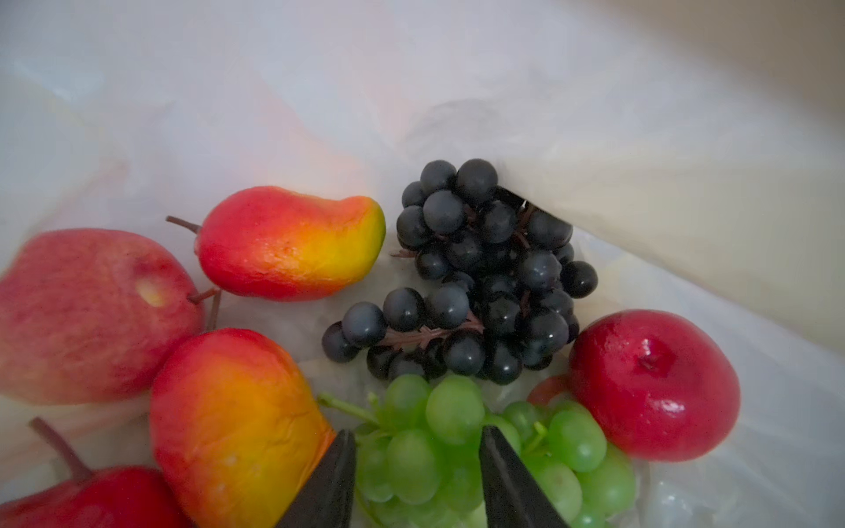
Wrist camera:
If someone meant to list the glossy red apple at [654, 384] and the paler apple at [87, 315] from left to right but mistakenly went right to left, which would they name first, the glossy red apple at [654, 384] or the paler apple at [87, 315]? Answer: the glossy red apple
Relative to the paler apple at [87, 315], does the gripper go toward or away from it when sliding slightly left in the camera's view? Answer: toward
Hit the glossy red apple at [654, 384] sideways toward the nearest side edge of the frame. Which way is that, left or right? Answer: right
